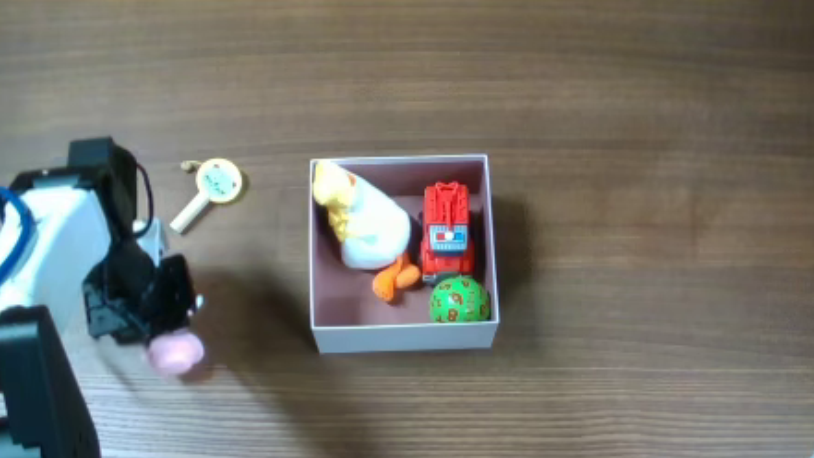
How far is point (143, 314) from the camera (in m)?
0.795
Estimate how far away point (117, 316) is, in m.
0.803
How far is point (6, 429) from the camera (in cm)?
48.6
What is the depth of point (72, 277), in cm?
58.3
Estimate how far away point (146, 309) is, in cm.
79.2
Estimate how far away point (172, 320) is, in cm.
82.0
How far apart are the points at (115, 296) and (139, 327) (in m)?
0.052
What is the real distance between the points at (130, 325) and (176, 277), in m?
0.063
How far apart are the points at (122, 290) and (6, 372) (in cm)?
30.4
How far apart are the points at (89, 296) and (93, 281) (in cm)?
9.3
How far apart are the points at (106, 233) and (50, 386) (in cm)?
20.7
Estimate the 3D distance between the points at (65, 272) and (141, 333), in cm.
24.8
